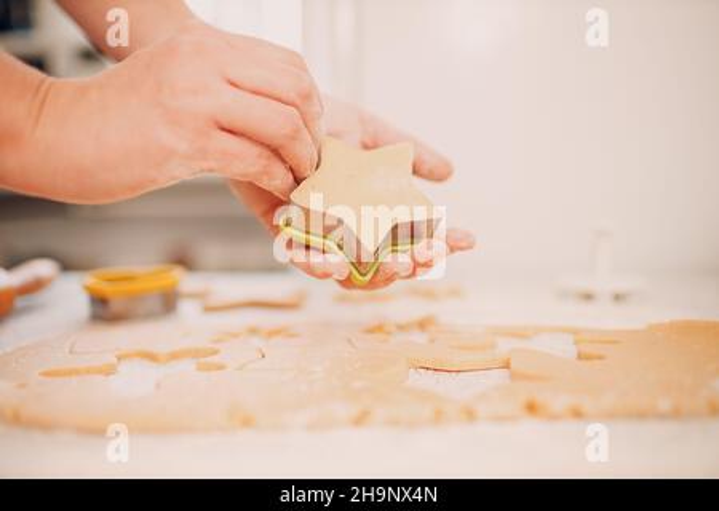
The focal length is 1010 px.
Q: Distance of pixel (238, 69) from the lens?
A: 0.407 m
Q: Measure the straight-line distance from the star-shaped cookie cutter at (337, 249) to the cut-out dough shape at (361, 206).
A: 0.023 m
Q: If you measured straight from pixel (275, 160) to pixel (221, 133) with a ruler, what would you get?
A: 0.034 m
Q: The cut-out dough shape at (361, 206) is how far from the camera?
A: 0.467 m
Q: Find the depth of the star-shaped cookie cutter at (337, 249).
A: 0.469 m
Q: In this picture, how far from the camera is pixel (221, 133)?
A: 0.415 m
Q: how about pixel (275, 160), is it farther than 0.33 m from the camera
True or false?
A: True
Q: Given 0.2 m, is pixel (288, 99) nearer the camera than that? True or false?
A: False
